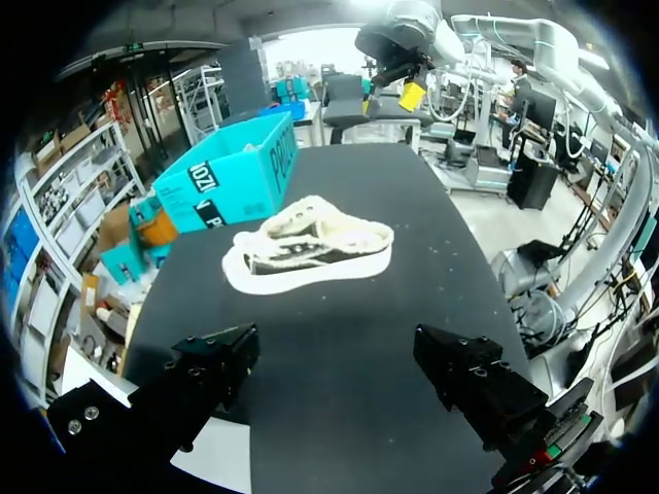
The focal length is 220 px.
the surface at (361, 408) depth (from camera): 20 centimeters
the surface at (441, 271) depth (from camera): 32 centimeters
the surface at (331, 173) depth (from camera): 56 centimeters
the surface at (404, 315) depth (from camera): 28 centimeters
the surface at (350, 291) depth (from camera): 31 centimeters
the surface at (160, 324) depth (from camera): 29 centimeters
